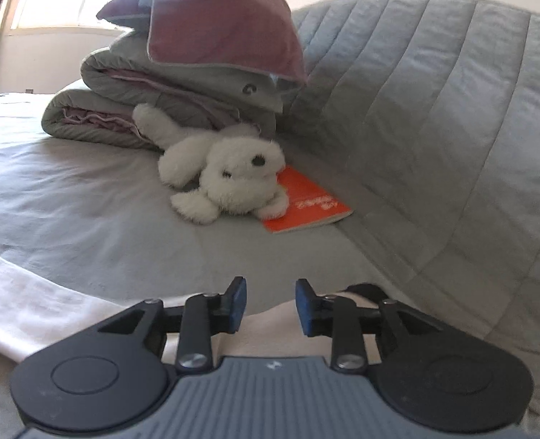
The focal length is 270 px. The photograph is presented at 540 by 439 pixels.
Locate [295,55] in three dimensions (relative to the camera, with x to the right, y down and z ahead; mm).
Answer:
(49, -319, 451)

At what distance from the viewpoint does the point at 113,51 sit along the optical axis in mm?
378

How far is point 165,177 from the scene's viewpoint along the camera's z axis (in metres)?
0.404

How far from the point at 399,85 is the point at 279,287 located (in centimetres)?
46.4

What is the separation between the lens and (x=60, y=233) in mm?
242

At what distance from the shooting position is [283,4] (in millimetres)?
429

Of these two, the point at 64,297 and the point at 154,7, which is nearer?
the point at 64,297

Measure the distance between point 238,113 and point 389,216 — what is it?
41.8 cm

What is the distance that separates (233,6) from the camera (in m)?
0.361

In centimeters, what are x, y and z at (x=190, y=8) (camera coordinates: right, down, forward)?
(-13.7, -35.8, 33.5)

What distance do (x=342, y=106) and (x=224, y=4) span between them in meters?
0.344

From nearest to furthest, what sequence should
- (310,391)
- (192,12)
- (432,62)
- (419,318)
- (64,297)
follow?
(310,391)
(419,318)
(64,297)
(192,12)
(432,62)

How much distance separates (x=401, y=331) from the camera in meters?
0.066

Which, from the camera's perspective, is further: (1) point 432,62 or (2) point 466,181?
(1) point 432,62

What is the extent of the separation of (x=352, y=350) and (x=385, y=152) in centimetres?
47.2

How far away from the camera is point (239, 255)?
320 mm

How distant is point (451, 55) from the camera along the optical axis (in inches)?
14.37

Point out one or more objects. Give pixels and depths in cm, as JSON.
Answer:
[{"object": "maroon pillow", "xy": [226, 37], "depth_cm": 38.6}, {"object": "white plush dog", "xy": [229, 174], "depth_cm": 37.8}, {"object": "orange booklet", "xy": [305, 210], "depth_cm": 43.7}, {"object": "quilted grey headboard", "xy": [431, 124], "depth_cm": 39.0}]
